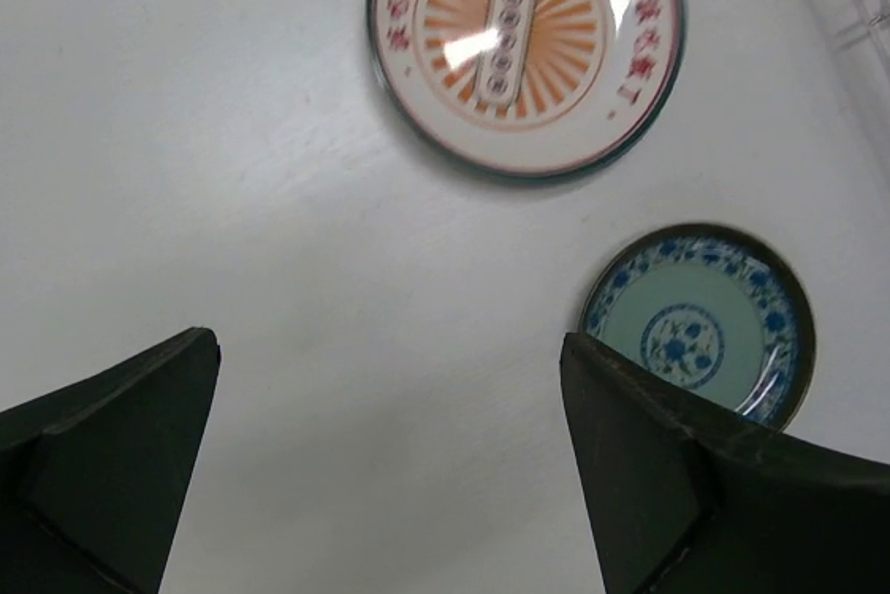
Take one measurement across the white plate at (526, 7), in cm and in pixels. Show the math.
Physical size ≈ 17.9 cm
Opposite edges: (369, 33), (684, 33)
Size in the image = 684 - 369 = 315 px
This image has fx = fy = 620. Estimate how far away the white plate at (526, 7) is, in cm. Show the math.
Distance from the camera = focal length · physical size / size in the image = 620 · 17.9 / 315 = 35.2 cm
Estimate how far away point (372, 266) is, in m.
0.367
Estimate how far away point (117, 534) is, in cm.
10.3
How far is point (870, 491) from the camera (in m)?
0.049
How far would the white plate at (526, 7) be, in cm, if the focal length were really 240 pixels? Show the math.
Distance from the camera = focal length · physical size / size in the image = 240 · 17.9 / 315 = 13.6 cm
